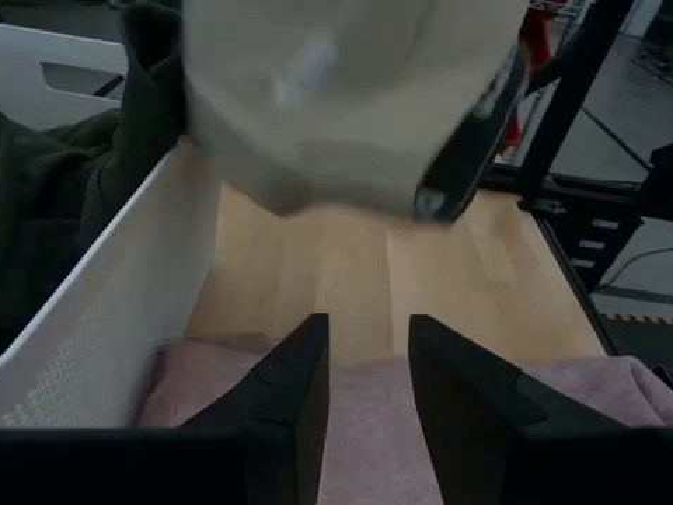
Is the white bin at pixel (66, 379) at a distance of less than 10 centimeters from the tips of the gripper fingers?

no

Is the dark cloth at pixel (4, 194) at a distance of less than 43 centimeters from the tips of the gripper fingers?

yes

